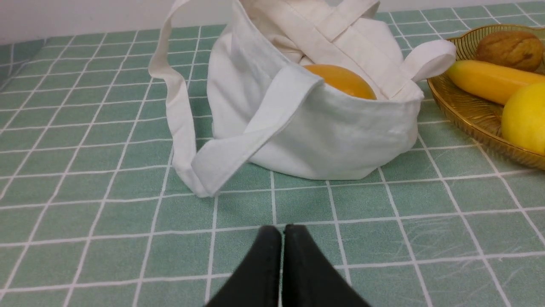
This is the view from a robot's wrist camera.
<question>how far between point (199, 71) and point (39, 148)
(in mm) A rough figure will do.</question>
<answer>195 mm</answer>
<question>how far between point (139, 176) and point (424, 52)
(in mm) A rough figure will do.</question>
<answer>273 mm</answer>
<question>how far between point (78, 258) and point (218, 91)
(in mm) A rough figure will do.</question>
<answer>171 mm</answer>
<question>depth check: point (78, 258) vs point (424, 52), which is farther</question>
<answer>point (424, 52)</answer>
